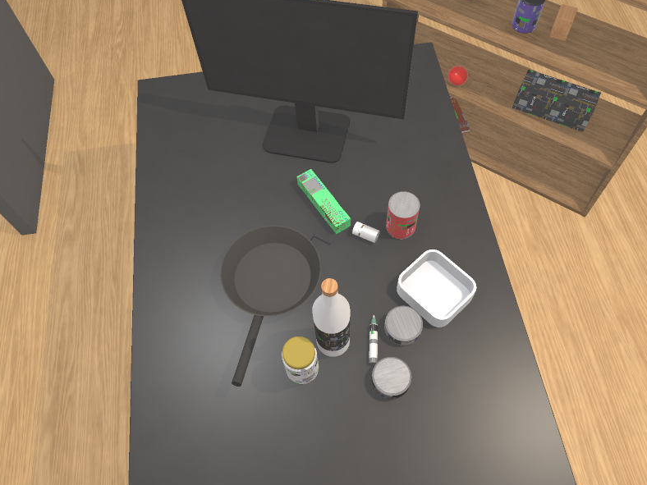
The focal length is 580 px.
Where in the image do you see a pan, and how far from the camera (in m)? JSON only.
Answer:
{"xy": [268, 278], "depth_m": 1.405}

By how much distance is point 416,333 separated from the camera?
1.292m

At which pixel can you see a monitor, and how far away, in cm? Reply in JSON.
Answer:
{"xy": [305, 63], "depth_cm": 138.0}

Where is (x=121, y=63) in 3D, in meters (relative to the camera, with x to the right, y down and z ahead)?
(-0.918, -0.812, 2.631)

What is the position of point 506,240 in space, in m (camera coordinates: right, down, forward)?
(0.667, -0.006, 2.120)

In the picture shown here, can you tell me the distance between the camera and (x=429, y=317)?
51.98 inches

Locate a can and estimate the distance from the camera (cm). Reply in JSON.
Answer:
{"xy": [403, 325], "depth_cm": 130.2}

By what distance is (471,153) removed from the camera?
7.534 ft

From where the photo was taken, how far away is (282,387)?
4.198ft

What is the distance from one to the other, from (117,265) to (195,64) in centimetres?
102.4

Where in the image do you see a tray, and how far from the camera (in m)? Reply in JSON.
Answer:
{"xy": [436, 287], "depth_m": 1.379}

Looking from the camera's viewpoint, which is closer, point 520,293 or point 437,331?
point 437,331

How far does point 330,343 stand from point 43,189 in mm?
1615

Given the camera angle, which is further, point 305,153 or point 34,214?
point 34,214

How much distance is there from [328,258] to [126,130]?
140.9 centimetres

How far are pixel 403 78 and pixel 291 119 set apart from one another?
1.313 feet

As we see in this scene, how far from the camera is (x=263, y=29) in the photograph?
1319mm

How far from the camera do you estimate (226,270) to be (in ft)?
4.559

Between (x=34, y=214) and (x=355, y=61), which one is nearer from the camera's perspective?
(x=355, y=61)

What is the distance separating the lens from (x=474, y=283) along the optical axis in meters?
1.331

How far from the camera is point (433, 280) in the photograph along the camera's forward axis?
1.388 m
